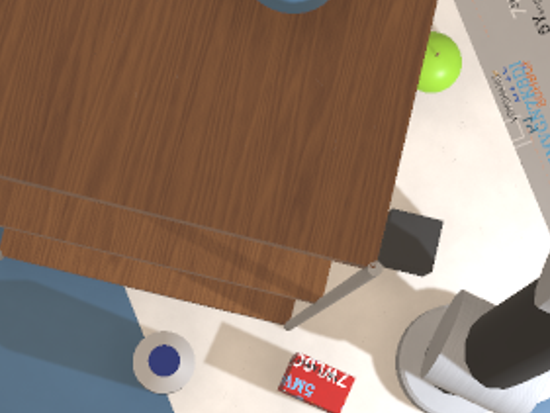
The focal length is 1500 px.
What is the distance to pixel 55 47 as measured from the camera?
0.93 m

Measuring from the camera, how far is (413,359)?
1526 millimetres

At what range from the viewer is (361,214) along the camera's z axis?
0.93m

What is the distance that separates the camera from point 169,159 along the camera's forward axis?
0.93 meters

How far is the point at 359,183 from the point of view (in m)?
0.94

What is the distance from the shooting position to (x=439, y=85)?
1557mm

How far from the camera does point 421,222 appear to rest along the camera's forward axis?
60.08 inches

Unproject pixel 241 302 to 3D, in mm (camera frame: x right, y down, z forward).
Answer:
(-34, 99, 1540)

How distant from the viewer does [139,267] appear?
5.041 ft

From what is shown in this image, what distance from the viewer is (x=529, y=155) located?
2.47m

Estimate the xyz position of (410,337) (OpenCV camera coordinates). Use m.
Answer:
(0.138, 0.134, 1.529)

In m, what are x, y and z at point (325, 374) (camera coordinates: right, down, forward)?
(0.051, 0.167, 1.487)
